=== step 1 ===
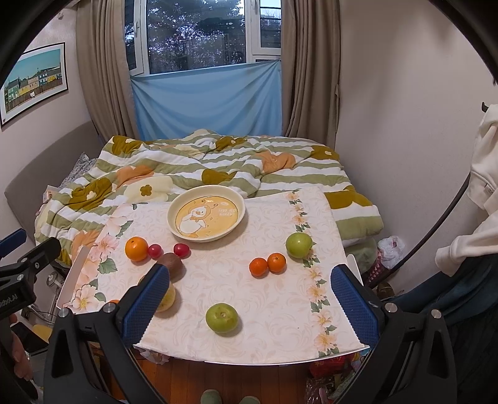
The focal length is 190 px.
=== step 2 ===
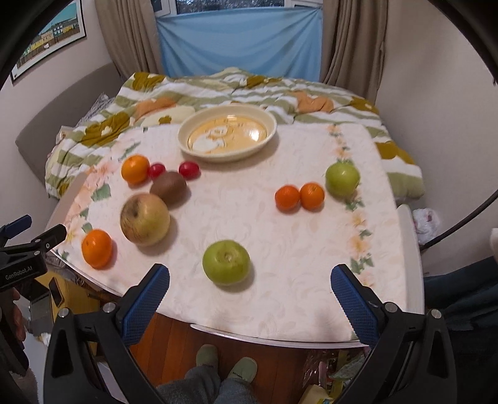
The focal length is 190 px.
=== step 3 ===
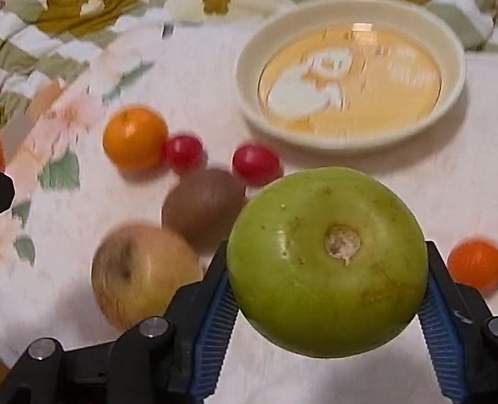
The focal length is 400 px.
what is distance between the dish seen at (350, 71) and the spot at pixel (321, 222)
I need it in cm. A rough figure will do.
About 28 cm
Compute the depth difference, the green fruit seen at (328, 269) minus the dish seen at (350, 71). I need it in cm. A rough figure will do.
About -25 cm
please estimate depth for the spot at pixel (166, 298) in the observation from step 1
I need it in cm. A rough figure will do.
About 28 cm
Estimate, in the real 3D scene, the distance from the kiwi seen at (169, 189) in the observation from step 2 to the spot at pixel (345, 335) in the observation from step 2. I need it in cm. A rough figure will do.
About 30 cm
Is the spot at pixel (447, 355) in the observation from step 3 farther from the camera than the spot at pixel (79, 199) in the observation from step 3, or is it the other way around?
The spot at pixel (79, 199) in the observation from step 3
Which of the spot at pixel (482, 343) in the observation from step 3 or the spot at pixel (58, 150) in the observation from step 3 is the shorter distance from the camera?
The spot at pixel (482, 343) in the observation from step 3
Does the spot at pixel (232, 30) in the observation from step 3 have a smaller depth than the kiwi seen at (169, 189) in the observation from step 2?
No
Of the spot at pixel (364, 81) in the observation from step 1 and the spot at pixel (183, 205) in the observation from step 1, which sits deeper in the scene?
The spot at pixel (364, 81) in the observation from step 1
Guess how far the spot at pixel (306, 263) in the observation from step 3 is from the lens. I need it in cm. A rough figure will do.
About 8 cm
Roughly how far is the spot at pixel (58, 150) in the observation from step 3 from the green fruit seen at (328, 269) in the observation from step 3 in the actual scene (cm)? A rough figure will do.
About 38 cm
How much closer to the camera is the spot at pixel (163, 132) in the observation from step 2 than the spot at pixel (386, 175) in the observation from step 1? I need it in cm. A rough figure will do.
36 cm
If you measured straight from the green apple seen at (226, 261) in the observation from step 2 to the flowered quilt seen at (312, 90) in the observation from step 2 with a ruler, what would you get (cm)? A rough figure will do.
About 116 cm
